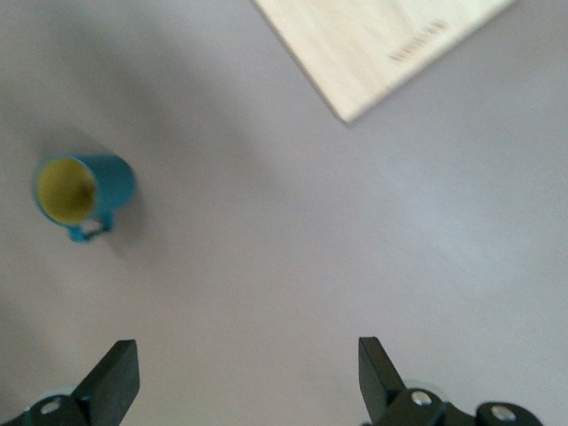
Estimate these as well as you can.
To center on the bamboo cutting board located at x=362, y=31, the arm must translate right.
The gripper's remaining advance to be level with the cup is 33.3 cm.
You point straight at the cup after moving 24.4 cm left and 4.3 cm up.
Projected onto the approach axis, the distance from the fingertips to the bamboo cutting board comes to 29.7 cm.
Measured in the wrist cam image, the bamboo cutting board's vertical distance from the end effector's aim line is 23.1 cm up.
